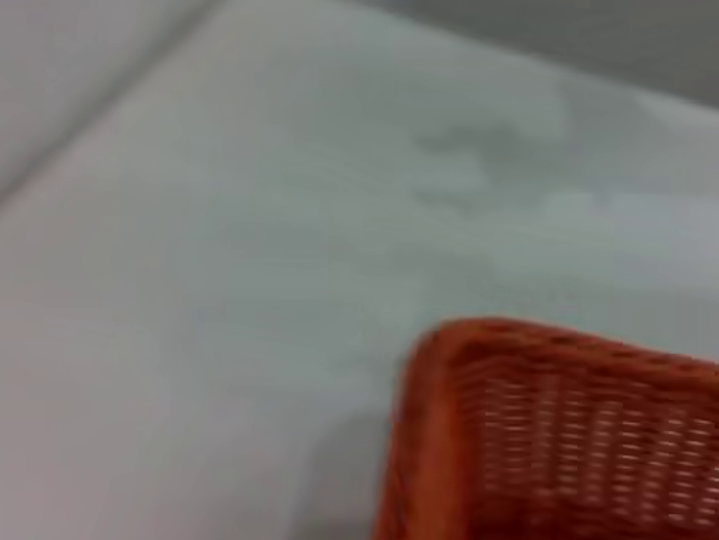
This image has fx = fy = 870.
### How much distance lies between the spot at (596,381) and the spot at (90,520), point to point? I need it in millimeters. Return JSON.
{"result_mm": 213}

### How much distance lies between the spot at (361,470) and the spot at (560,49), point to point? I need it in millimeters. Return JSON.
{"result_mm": 649}

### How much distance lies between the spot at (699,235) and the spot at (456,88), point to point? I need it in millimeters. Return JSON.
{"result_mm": 203}

